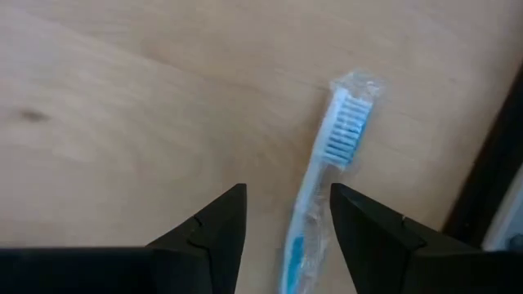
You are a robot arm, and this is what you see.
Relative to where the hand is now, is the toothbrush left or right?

right

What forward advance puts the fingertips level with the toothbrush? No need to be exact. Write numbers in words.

twenty-one millimetres

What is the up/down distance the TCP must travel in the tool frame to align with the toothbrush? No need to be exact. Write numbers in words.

twenty-one millimetres up

